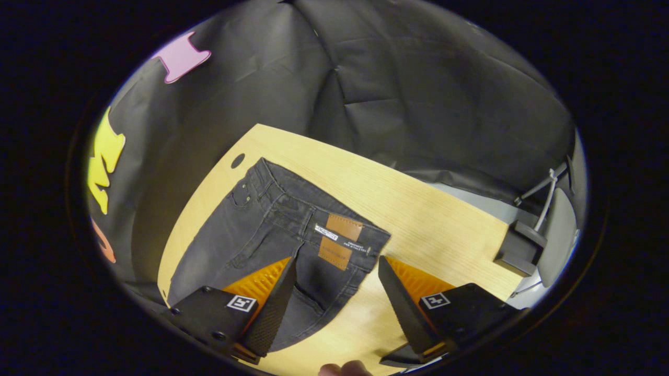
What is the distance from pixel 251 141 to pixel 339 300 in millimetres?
508

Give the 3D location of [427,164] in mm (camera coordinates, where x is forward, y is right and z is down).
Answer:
(925, 573, -193)

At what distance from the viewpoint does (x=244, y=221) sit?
260mm

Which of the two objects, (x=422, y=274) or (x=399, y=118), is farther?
(x=399, y=118)

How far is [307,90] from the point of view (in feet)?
1.741

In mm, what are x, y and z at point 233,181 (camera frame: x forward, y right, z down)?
(369, -257, -30)

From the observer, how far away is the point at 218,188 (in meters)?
0.396

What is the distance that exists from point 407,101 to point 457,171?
0.596 metres

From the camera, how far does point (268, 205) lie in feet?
0.834

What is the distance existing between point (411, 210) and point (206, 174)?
66.7 cm

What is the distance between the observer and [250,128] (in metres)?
0.520

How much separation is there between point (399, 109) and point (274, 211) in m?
0.737

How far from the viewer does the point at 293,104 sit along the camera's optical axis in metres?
0.541

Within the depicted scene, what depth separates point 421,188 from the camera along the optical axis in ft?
0.641

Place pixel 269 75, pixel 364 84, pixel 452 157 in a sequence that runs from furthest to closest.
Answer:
pixel 452 157, pixel 364 84, pixel 269 75

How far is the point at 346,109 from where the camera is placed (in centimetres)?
73.4

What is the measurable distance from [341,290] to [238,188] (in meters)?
0.311

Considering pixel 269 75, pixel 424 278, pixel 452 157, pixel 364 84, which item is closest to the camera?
pixel 424 278

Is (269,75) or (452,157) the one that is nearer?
(269,75)

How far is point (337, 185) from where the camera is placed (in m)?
0.245

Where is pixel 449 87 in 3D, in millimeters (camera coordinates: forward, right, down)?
(413, 441, -459)

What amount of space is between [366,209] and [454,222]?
11.2 centimetres

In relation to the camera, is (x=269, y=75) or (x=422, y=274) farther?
(x=269, y=75)
